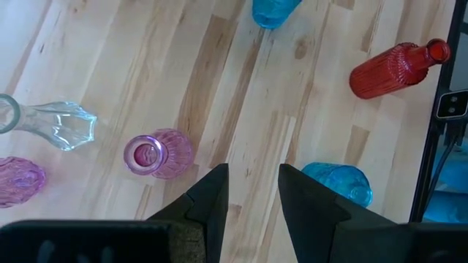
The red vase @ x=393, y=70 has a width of 5 centimetres.
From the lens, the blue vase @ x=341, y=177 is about 28 centimetres away.
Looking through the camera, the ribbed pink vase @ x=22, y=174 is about 28 centimetres away.
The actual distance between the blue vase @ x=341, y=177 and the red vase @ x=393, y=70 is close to 16 centimetres.
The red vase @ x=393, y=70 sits 30 centimetres from the camera.
